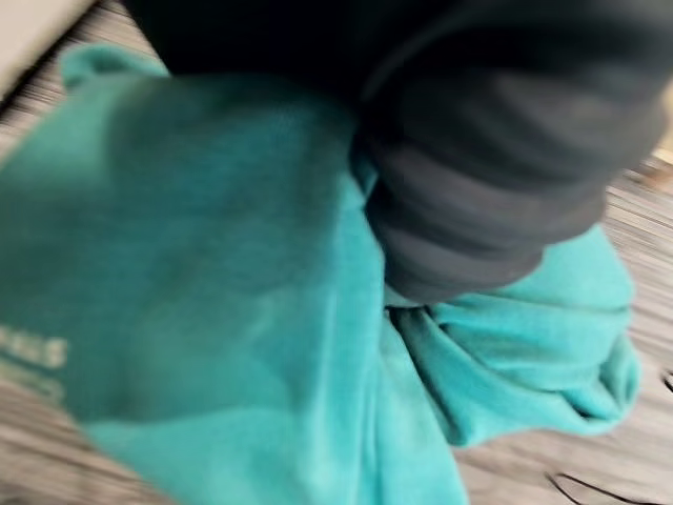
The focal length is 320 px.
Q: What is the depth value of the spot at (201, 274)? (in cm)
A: I'd estimate 8.7 cm.
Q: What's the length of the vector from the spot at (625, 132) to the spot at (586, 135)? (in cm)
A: ~0.9 cm
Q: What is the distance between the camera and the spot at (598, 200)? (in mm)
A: 84 mm, roughly.
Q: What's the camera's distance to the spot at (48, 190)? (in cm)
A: Its depth is about 8.9 cm.
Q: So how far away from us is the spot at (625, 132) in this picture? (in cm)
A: 6.4 cm, roughly.
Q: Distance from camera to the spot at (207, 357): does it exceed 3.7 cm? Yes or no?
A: Yes
